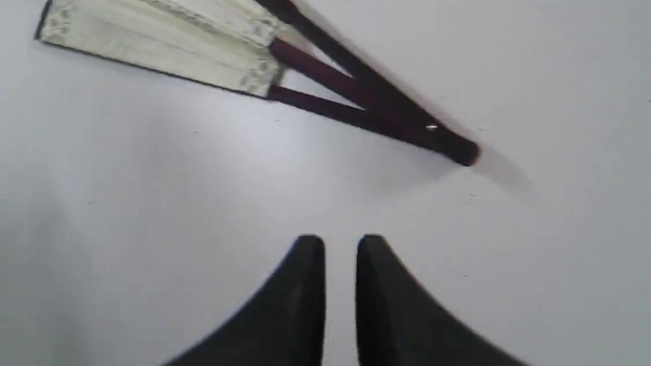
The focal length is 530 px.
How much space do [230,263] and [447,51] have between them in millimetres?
182

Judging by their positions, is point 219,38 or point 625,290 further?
point 219,38

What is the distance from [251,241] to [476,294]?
0.441 feet

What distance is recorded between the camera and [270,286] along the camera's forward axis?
0.093 m

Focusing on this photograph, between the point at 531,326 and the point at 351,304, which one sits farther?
the point at 351,304

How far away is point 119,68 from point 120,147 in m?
0.056

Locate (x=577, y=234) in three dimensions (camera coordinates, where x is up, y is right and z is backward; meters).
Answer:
(-0.026, 0.129, -0.273)

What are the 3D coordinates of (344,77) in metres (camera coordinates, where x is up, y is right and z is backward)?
(0.061, 0.011, -0.300)

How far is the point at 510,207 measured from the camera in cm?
28.4

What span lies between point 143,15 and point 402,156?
0.684ft

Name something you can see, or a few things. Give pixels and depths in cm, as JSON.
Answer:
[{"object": "fan", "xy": [164, 36], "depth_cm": 35.9}]

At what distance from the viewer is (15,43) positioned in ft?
1.311

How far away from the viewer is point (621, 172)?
269 mm

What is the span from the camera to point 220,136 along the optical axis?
0.341m

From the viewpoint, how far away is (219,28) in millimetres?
347

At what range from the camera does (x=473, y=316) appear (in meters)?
0.285

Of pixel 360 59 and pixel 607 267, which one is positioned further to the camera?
pixel 360 59

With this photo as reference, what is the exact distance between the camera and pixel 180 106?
35.2 cm
